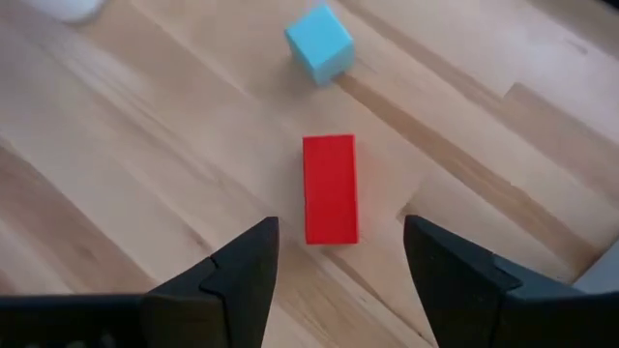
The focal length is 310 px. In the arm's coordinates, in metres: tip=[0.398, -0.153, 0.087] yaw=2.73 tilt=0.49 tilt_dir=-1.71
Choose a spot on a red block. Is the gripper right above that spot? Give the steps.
Red block: at (330, 188)
Where the gripper would land: (351, 221)
Gap right in the picture ≈ -0.012 m
Gap up in the picture ≈ 0.018 m
Picture right, in the arm's axes = (cos(yaw), sin(yaw)) = (cos(2.73), sin(2.73)) = (-0.916, 0.400)
Picture up, in the arm's axes = (-sin(yaw), cos(yaw)) = (-0.400, -0.916)
Move = gap right × picture right + gap up × picture up = -0.012 × (-0.916, 0.400) + 0.018 × (-0.400, -0.916) = (0.004, -0.021) m
Target = tip + move = (0.398, -0.153) + (0.004, -0.021) = (0.402, -0.174) m
Length of the move = √(0.004² + (-0.021)²) = 0.021 m
Lined up (within 0.02 m)? 0.021 ≥ 0.02, so no
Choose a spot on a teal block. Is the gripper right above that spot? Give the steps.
Teal block: at (319, 43)
Where the gripper would land: (351, 221)
Gap right in the picture ≈ -0.018 m
Gap up in the picture ≈ 0.100 m
Picture right, in the arm's axes = (cos(yaw), sin(yaw)) = (cos(2.73), sin(2.73)) = (-0.916, 0.400)
Picture up, in the arm's axes = (-sin(yaw), cos(yaw)) = (-0.400, -0.916)
Move = gap right × picture right + gap up × picture up = -0.018 × (-0.916, 0.400) + 0.100 × (-0.400, -0.916) = (-0.024, -0.099) m
Target = tip + move = (0.398, -0.153) + (-0.024, -0.099) = (0.374, -0.252) m
Length of the move = √((-0.024)² + (-0.099)²) = 0.102 m
Lined up (within 0.02 m)? 0.102 ≥ 0.02, so no
